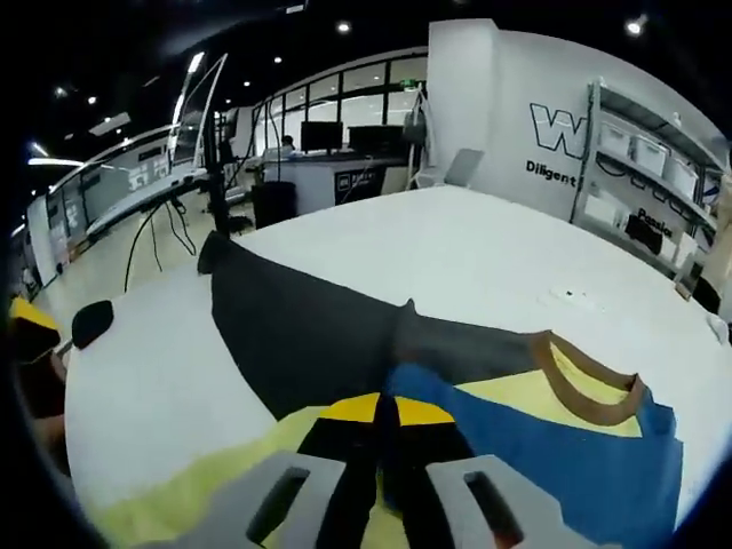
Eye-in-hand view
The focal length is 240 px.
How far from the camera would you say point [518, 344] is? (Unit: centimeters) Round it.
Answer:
17 cm
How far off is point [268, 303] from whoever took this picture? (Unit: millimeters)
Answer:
215 mm
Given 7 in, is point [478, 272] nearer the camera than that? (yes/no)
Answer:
No
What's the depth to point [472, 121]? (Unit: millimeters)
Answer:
1709 mm
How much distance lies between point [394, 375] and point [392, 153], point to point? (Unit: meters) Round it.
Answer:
2.47 m
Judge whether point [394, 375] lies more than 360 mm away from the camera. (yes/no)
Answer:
No
